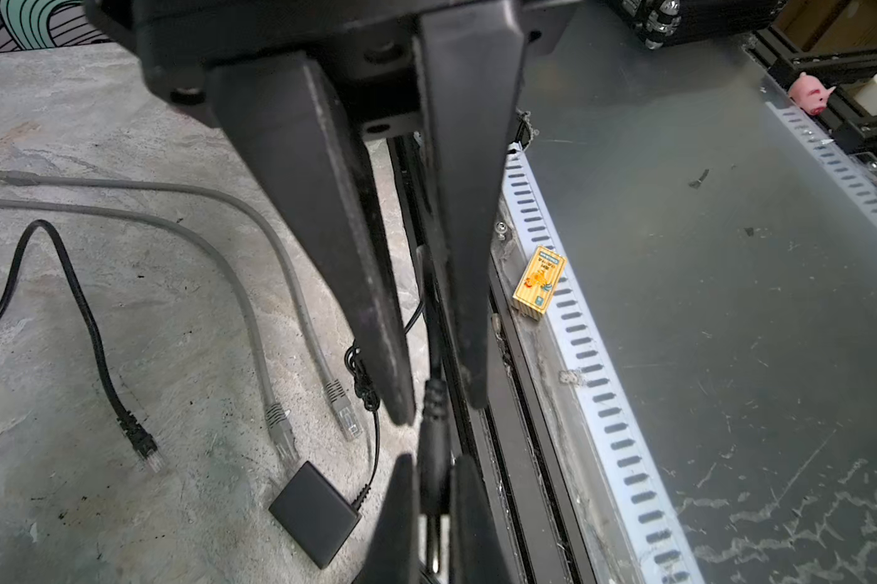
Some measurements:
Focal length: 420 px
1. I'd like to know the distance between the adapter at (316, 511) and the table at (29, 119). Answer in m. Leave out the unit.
0.522
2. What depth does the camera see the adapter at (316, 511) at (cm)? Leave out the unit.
27.8
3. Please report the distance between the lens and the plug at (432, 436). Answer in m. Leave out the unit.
0.093
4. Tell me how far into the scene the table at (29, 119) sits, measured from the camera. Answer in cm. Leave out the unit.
48.1
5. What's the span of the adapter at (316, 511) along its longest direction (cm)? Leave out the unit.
5.1
